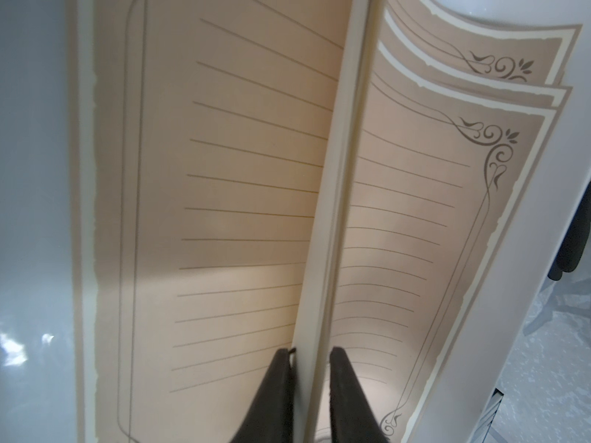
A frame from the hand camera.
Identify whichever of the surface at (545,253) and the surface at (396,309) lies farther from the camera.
The surface at (396,309).
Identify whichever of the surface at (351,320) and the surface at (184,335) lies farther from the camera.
The surface at (351,320).
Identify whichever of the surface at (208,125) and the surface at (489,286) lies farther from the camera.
The surface at (489,286).
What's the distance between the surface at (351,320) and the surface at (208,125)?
Roughly 13.5 cm in a straight line.
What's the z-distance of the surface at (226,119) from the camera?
I'd say 9.5 cm.
